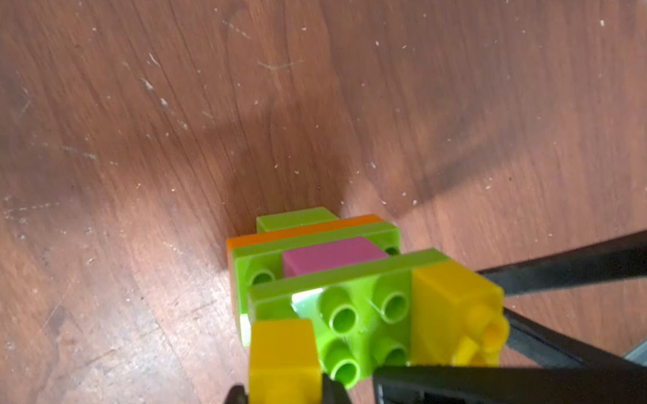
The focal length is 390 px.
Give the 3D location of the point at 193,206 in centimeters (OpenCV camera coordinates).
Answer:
(-5.5, 0.2, 15.9)

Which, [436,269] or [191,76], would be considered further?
[191,76]

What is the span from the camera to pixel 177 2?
0.138 metres

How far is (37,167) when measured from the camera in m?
0.134

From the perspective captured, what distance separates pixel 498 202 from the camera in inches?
8.74

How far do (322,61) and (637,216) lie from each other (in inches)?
9.34

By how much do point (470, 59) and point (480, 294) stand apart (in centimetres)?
12.2

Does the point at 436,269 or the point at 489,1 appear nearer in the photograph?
the point at 436,269

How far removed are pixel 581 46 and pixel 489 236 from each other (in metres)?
0.107

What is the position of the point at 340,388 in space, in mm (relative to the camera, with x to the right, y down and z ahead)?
(3, 34, 79)

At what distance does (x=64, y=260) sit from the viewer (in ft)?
0.478

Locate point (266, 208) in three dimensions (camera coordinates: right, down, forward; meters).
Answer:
(-0.026, 0.002, 0.171)

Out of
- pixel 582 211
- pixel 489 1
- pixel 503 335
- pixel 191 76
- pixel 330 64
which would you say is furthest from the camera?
pixel 582 211

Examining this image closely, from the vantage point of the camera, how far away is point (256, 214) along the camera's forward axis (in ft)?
0.558

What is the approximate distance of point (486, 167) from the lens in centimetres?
21.2

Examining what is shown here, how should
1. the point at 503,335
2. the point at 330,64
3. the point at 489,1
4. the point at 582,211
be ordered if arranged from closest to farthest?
the point at 503,335 < the point at 330,64 < the point at 489,1 < the point at 582,211

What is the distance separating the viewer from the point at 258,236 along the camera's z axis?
5.99 inches

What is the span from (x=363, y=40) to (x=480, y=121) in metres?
0.076

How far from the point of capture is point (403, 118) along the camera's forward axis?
0.186 metres

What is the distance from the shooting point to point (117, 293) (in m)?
0.157

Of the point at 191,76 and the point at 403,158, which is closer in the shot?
the point at 191,76

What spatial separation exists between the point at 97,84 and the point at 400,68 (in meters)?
0.128

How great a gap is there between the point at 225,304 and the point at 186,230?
0.038 metres
